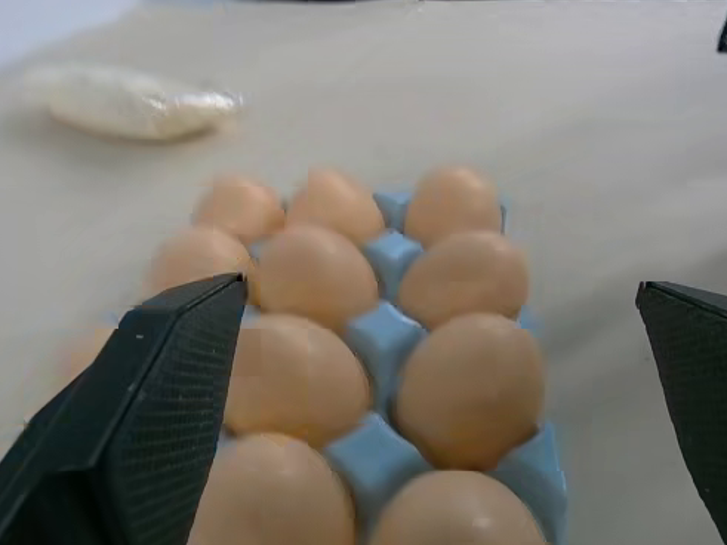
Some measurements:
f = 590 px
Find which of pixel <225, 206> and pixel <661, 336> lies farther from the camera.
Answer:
pixel <225, 206>
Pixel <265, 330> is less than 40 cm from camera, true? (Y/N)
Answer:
Y
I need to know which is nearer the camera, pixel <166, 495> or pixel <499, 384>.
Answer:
pixel <166, 495>
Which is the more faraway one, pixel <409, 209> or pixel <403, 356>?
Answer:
pixel <409, 209>
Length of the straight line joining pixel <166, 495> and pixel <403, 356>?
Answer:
11.7 cm
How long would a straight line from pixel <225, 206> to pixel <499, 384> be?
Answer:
15.9 cm
